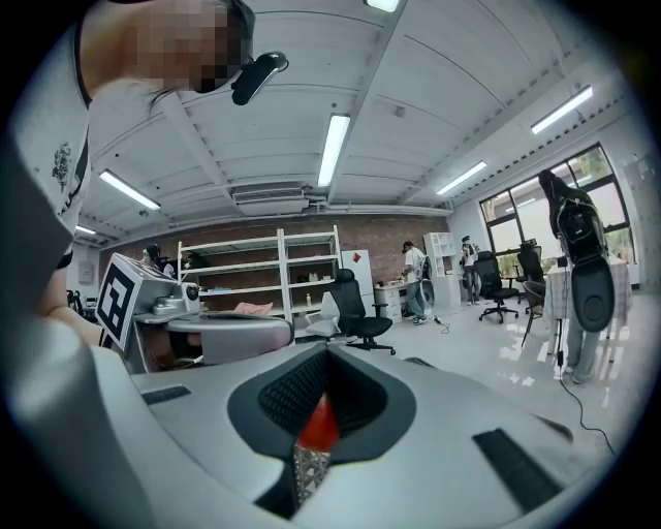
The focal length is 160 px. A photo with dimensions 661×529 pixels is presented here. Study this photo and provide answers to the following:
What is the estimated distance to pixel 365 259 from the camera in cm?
258.0

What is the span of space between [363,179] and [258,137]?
5.984 feet

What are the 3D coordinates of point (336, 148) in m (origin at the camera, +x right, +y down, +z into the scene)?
(0.044, -1.201, 1.422)

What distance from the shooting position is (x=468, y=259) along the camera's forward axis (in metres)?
2.56

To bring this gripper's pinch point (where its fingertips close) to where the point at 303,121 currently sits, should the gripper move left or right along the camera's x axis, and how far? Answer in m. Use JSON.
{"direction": "left", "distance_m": 0.304}

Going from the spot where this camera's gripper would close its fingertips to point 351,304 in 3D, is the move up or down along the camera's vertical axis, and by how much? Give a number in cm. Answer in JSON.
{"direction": "down", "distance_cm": 44.5}

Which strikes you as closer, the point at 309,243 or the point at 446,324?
the point at 446,324

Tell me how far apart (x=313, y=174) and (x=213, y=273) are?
7.992 feet

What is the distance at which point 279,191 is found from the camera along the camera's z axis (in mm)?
2259

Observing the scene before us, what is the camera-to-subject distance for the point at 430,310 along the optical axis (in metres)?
2.62

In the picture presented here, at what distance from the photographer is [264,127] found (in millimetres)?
1303

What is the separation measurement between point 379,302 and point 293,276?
1.63 metres

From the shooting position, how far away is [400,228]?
11.208ft

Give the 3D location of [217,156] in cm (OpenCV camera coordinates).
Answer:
(-144.0, -134.0, 147.7)

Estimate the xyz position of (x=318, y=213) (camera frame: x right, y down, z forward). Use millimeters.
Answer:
(-255, -948, 2901)

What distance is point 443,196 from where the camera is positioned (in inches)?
126.68

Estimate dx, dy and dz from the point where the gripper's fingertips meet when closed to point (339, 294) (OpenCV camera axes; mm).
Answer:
(94, 328, 1729)

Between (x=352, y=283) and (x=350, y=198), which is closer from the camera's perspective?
(x=352, y=283)

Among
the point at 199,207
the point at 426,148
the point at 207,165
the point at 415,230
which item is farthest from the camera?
the point at 415,230

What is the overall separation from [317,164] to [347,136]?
81.0cm

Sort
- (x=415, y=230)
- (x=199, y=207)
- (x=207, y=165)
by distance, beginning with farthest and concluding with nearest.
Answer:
(x=415, y=230)
(x=199, y=207)
(x=207, y=165)

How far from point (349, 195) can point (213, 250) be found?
2.80 metres

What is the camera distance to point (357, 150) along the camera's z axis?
187.6cm

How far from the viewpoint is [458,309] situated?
2497mm

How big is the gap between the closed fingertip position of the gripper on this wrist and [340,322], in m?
1.65

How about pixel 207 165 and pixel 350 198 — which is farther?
pixel 350 198

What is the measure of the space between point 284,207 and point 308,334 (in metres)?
2.12
